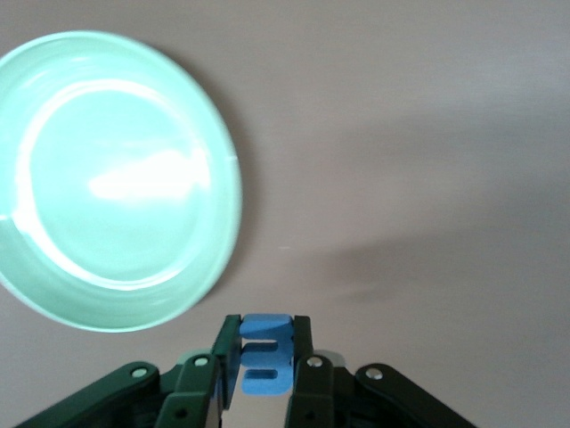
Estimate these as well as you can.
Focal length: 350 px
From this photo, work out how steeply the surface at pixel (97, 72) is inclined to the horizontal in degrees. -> 29 degrees
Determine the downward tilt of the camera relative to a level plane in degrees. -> 78 degrees
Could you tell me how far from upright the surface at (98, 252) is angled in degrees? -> 89 degrees
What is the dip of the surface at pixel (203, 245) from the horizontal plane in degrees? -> 34 degrees
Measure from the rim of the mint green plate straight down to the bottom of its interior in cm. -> 2.3 cm
